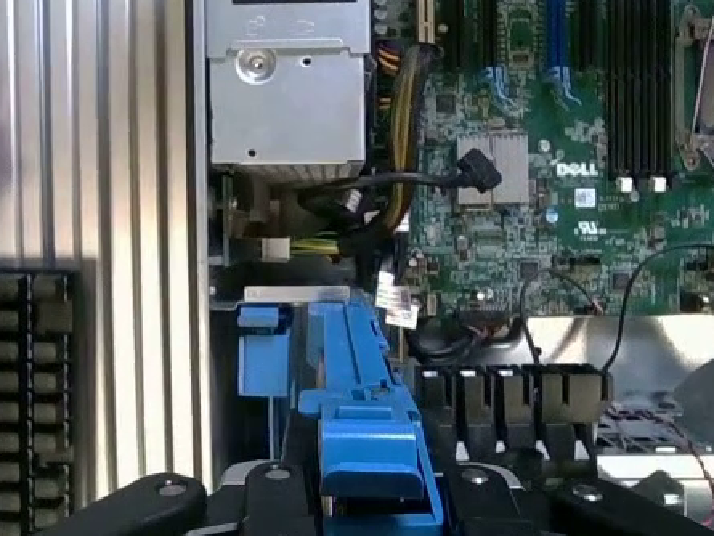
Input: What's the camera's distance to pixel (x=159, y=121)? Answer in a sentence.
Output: It's roughly 16.1in from the lens.
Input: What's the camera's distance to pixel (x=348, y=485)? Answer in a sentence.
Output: It's roughly 4.2in from the lens.
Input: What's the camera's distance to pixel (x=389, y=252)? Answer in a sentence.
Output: It's roughly 14.0in from the lens.
